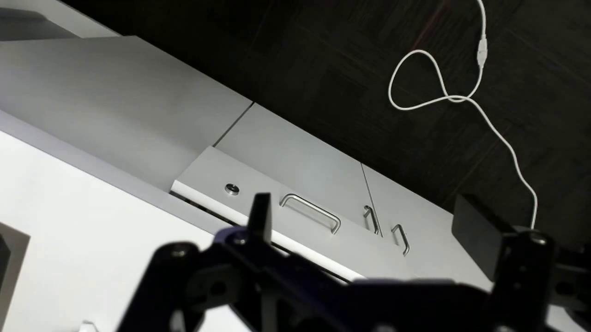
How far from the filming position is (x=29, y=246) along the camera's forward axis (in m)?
0.49

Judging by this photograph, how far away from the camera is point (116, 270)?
0.49 meters

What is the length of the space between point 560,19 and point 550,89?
0.797 ft

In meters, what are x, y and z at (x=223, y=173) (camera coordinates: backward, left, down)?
(-0.574, 0.128, 0.010)

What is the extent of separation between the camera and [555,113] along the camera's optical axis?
4.289ft

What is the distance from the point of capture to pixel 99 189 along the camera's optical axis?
44.6 cm

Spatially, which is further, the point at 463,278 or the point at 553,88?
the point at 553,88

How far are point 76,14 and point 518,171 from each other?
1.74 metres

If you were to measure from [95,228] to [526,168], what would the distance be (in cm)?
153.3

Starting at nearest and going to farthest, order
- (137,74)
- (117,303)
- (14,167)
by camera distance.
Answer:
(14,167) < (117,303) < (137,74)

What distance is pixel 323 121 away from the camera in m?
1.31

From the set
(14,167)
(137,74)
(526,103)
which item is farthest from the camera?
(526,103)

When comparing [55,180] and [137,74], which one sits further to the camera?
[137,74]

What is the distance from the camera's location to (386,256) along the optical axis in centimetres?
63.6

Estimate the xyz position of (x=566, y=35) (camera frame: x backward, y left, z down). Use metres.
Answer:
(-1.187, -0.937, -0.463)

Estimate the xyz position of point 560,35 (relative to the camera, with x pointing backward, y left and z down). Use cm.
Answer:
(-118.8, -91.8, -46.2)

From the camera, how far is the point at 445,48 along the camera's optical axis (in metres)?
1.20

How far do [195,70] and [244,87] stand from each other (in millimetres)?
178

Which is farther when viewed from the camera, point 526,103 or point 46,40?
point 526,103

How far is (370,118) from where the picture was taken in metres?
1.30

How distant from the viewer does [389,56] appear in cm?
121.4

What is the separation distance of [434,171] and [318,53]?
67.1cm

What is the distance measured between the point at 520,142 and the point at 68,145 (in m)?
1.50
